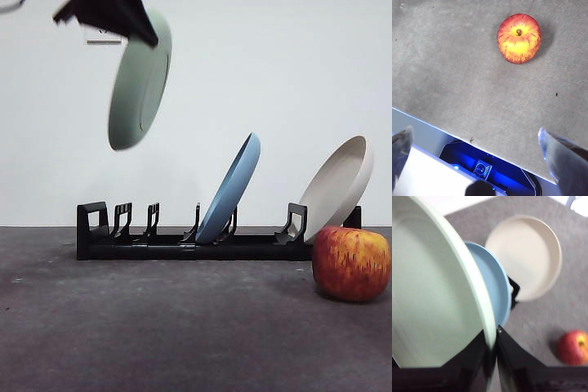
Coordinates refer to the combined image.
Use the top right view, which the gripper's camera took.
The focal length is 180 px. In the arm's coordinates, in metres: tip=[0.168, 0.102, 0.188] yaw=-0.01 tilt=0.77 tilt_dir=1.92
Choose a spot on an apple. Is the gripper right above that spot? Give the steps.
Apple: at (518, 39)
Where the gripper would land: (512, 149)
Error right in the picture ≈ 0.027 m
Error up in the picture ≈ 0.154 m
Picture right, in the arm's axes = (cos(yaw), sin(yaw)) = (cos(-0.01), sin(-0.01)) = (1.000, -0.010)
Picture up, in the arm's axes = (-sin(yaw), cos(yaw)) = (0.010, 1.000)
Move = error right × picture right + error up × picture up = 0.027 × (1.000, -0.010) + 0.154 × (0.010, 1.000) = (0.029, 0.154) m
Target = tip + move = (0.168, 0.102) + (0.029, 0.154) = (0.197, 0.256) m
Length of the move = √(0.029² + 0.154²) = 0.157 m
Lined up (within 0.02 m)? 0.157 ≥ 0.02, so no
